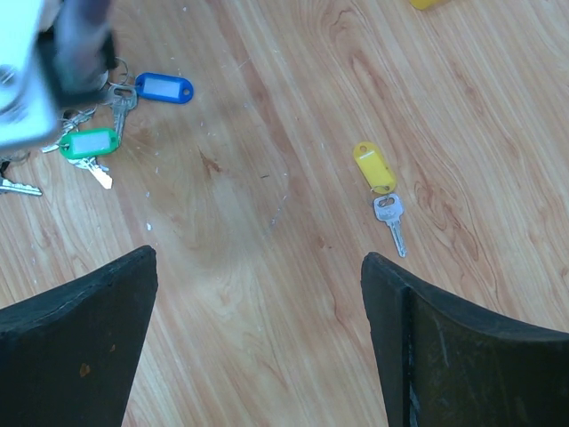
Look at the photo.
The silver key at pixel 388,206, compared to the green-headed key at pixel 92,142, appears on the right side in the image.
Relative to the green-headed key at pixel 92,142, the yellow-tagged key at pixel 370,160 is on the right in the image.
